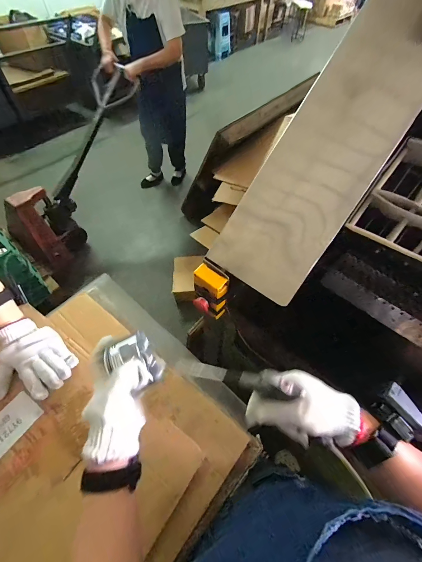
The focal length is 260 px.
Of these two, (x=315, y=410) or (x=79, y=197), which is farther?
(x=79, y=197)

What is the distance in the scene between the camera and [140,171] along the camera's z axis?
88.07 inches

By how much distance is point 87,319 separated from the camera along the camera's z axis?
624mm

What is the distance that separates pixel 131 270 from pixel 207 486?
4.129 feet

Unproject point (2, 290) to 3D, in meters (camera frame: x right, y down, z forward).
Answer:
(-0.435, 0.020, 0.546)

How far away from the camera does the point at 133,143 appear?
6.584 ft

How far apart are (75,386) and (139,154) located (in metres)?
2.017

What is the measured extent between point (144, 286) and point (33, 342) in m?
1.020

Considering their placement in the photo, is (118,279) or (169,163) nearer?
(118,279)

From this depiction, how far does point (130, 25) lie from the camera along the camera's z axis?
1461 millimetres

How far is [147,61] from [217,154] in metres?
0.627

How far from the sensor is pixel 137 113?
1.865 metres

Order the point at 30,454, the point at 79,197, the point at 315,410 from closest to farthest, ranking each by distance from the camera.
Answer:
the point at 315,410 < the point at 30,454 < the point at 79,197

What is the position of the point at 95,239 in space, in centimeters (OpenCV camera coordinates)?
(-80.3, -29.1, 181.7)

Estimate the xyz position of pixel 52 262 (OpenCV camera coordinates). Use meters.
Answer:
(-0.967, -0.111, 1.597)

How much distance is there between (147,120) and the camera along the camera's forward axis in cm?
193.8

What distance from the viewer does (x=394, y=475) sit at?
1.011ft

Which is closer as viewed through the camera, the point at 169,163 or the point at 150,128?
the point at 150,128

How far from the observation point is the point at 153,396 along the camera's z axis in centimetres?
52.2

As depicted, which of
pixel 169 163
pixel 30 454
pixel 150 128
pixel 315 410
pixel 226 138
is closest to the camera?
pixel 315 410

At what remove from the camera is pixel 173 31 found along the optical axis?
1.391 meters

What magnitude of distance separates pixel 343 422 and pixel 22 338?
592 millimetres

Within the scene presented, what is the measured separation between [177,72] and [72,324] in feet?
6.217
